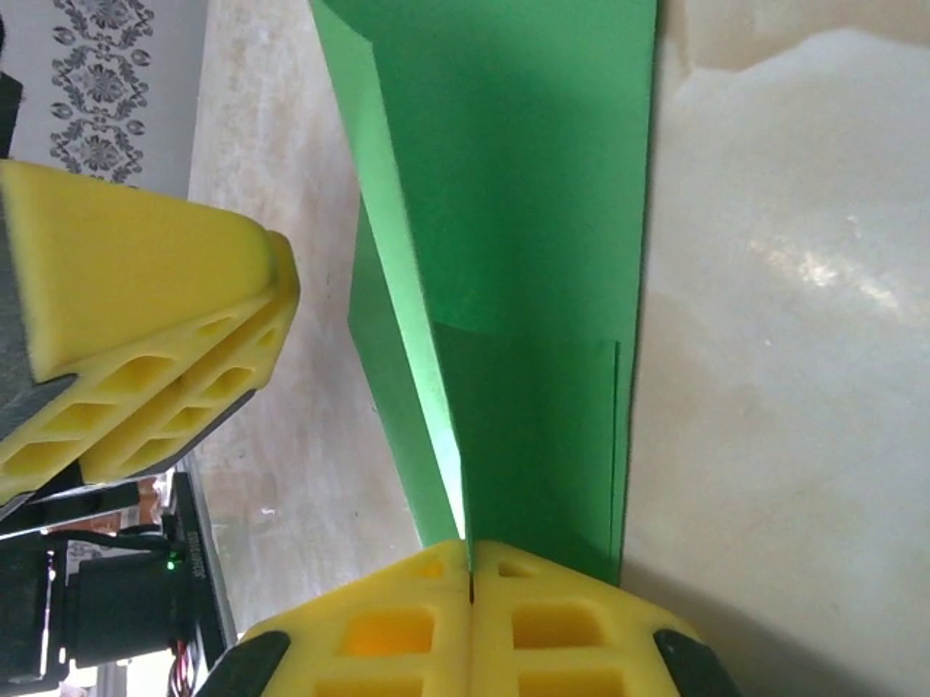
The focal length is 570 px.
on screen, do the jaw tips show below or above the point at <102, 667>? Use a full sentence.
The jaw tips appear above the point at <102, 667> in the 2D image.
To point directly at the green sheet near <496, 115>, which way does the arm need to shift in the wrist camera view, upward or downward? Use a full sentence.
Per the wrist feed, pointing the jaws at the green sheet near <496, 115> needs a move up.
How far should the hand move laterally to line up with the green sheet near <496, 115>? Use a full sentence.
The horizontal offset in the image from the tool tip to the green sheet near <496, 115> is 0.4 centimetres to the right.
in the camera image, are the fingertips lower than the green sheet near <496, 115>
Yes.
